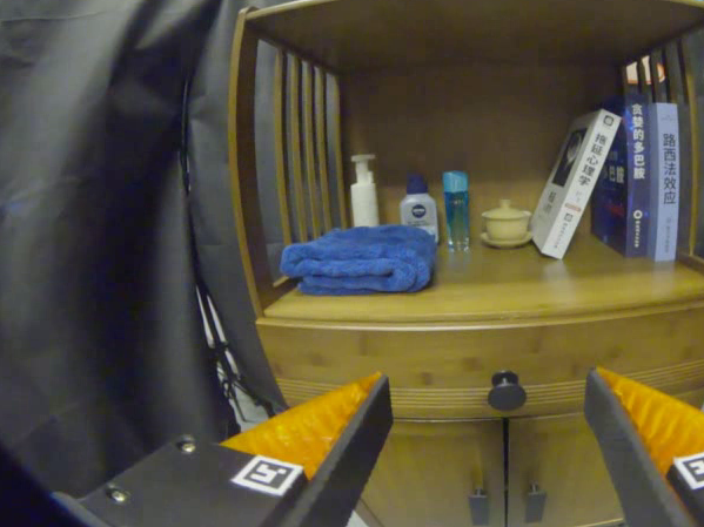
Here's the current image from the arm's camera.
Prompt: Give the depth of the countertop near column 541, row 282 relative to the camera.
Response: About 41.3 cm

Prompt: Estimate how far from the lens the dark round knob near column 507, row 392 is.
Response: About 33.6 cm

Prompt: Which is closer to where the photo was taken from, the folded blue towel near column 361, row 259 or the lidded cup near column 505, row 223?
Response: The folded blue towel

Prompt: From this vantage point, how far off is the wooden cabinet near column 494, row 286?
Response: About 42.5 cm

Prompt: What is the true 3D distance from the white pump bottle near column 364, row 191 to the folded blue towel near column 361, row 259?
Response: About 23.5 cm

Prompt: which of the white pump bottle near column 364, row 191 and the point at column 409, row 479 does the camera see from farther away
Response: The white pump bottle near column 364, row 191

